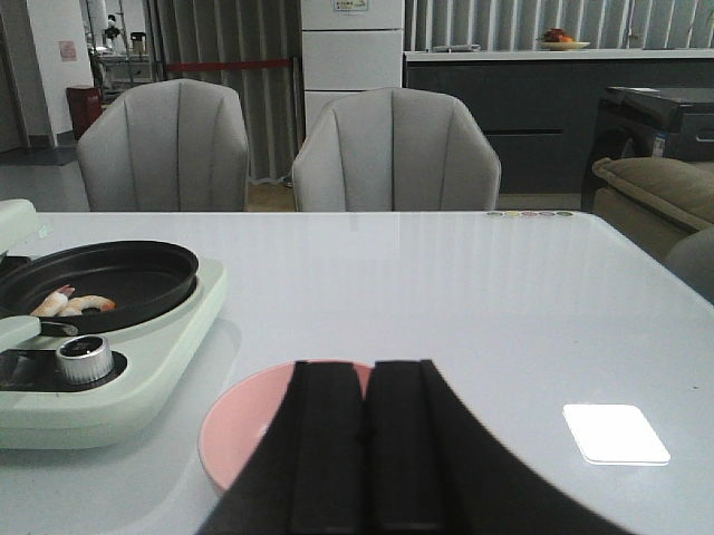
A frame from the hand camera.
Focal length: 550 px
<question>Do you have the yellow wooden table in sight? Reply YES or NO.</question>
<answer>NO</answer>
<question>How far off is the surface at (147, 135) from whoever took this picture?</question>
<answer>approx. 159.7 cm</answer>
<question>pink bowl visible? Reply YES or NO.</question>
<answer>YES</answer>
